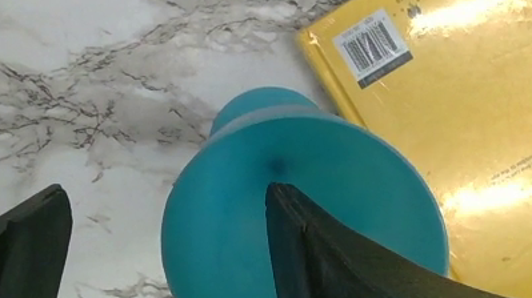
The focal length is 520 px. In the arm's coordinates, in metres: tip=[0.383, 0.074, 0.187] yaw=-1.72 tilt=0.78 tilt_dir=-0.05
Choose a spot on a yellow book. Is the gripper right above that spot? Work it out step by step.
Yellow book: pixel (474, 60)
Spot straight below the gripper: (170, 191)
Gap right in the picture ≈ 0.147 m
Gap up in the picture ≈ 0.042 m
Picture right, in the arm's axes = (cos(yaw), sin(yaw)) = (cos(-1.72), sin(-1.72)) = (-0.149, -0.989)
Picture up, in the arm's axes = (-sin(yaw), cos(yaw)) = (0.989, -0.149)
Move = gap right * picture right + gap up * picture up = 0.147 * (-0.149, -0.989) + 0.042 * (0.989, -0.149) = (0.020, -0.152) m
Target = tip + move = (0.383, 0.074) + (0.020, -0.152) = (0.403, -0.078) m
Length of the move = sqrt(0.020^2 + (-0.152)^2) = 0.153 m
Lined up (within 0.02 m)? 0.153 >= 0.02, so no
